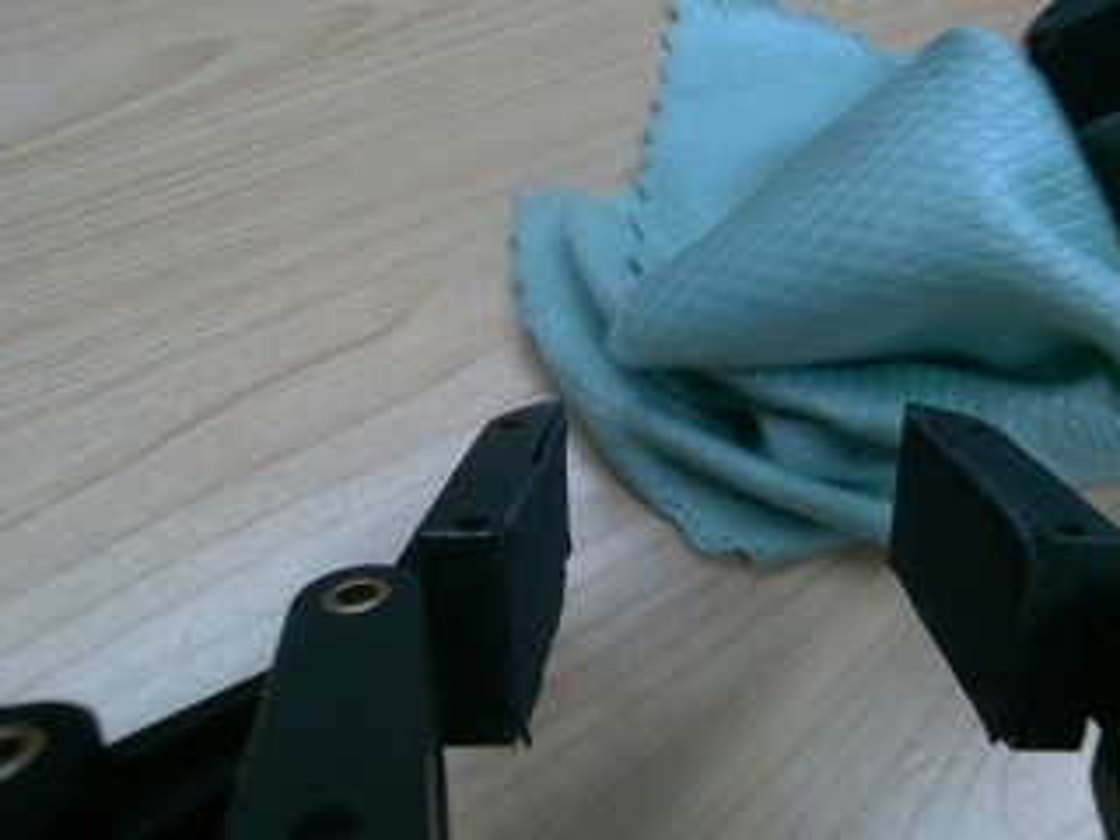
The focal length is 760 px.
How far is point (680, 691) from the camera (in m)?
0.115
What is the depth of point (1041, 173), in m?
0.094
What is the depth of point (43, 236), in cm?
14.2
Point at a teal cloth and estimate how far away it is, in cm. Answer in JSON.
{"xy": [852, 260], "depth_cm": 9.9}
